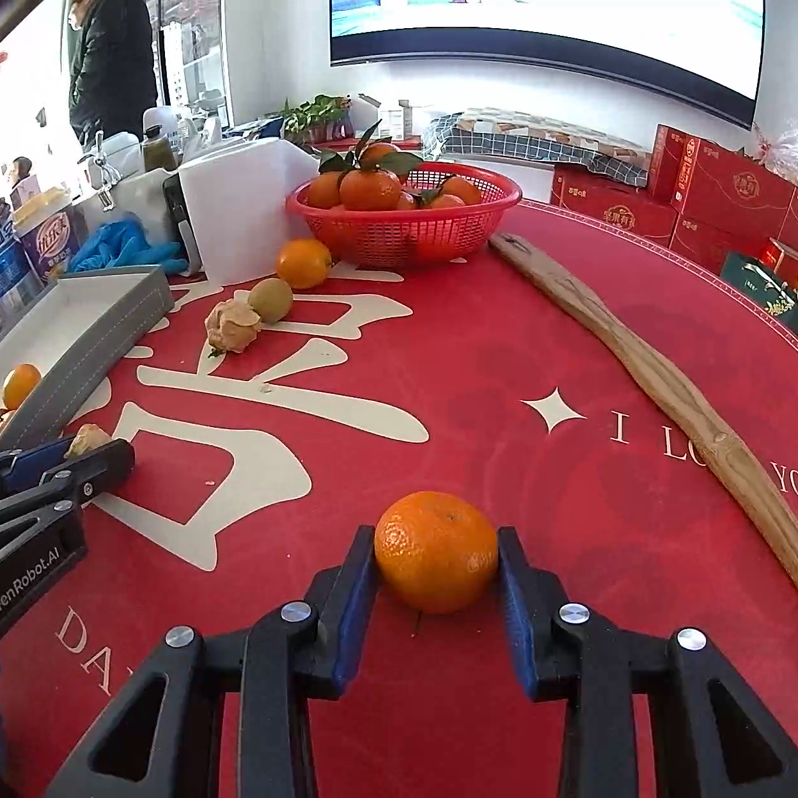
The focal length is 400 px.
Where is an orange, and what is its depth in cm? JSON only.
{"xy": [435, 547], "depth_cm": 10.0}
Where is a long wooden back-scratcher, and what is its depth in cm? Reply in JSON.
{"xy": [770, 506], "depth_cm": 12.7}
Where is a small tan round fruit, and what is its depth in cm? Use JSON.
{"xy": [272, 295], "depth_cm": 19.4}
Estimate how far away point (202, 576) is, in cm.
11.7
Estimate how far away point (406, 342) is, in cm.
19.9
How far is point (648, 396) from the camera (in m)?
0.18
